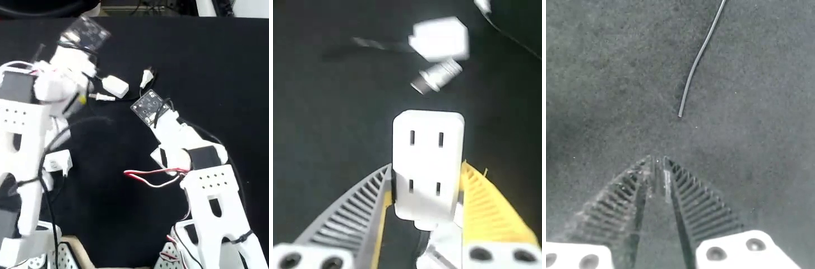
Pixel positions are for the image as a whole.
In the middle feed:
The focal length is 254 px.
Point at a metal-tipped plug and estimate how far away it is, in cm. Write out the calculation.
Pixel: (437, 76)
Endpoints: (418, 91), (453, 60)
Size in the image = sqrt((453 - 418)^2 + (91 - 60)^2) = 47 px
Physical size: about 5.2 cm
Distance = focal length * physical size / size in the image = 254 * 5.2 / 47 = 28.1 cm
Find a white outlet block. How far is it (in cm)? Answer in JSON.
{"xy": [427, 152], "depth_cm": 12.2}
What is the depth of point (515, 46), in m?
0.275
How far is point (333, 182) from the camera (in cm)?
32.3
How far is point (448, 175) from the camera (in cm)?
12.4
